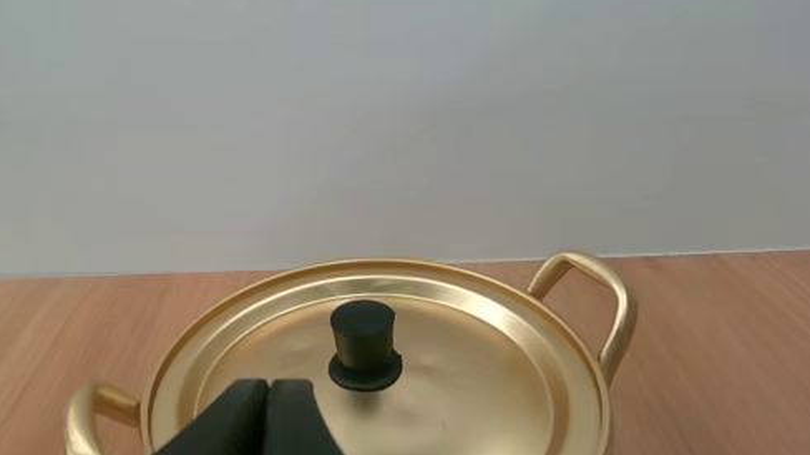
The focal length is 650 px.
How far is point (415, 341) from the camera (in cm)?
25.7
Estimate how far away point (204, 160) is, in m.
0.408
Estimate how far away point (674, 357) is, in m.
0.344
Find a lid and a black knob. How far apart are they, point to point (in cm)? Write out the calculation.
Lid: pixel (460, 394), depth ≈ 22.7 cm
Black knob: pixel (365, 364), depth ≈ 22.9 cm
Gap in the image plane ≈ 3.5 cm
Depth gap = 22.9 - 22.7 = 0.2 cm
Total distance = sqrt(gap in the image plane^2 + depth gap^2) = sqrt(3.5^2 + 0.2^2) = 3.5 cm
